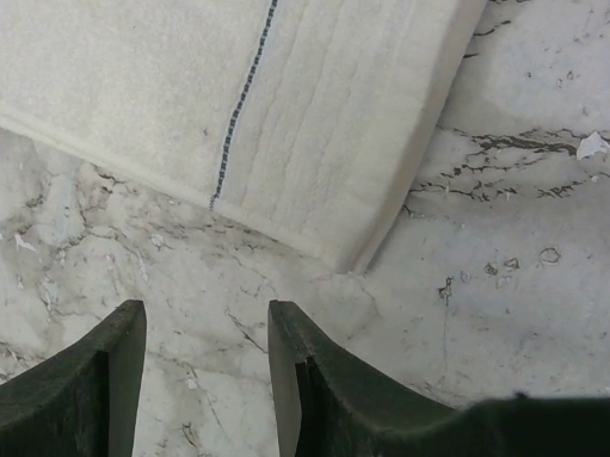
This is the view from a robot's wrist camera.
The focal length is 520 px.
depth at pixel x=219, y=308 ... 23.9 cm
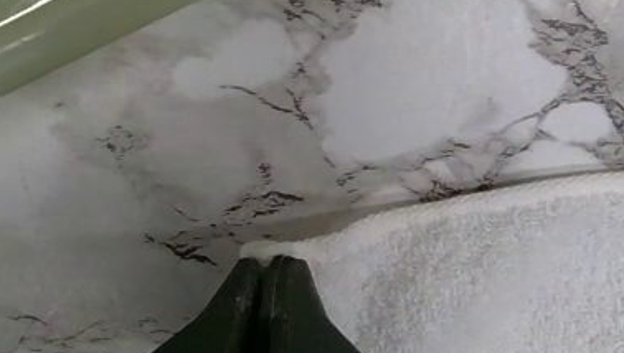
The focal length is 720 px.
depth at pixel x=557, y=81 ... 16.7 cm
